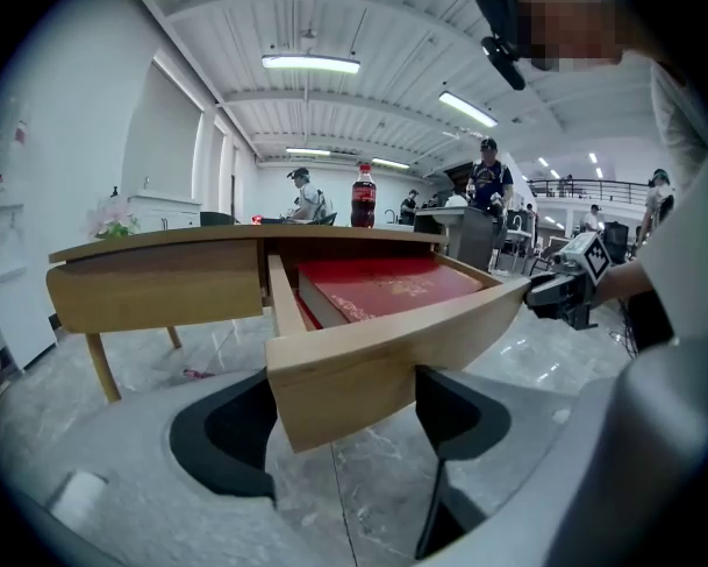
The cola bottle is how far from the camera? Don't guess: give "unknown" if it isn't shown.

0.39m

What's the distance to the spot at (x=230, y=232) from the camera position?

0.17m

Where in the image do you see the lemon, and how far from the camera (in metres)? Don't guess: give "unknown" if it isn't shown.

unknown

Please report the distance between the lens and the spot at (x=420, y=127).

3.07m

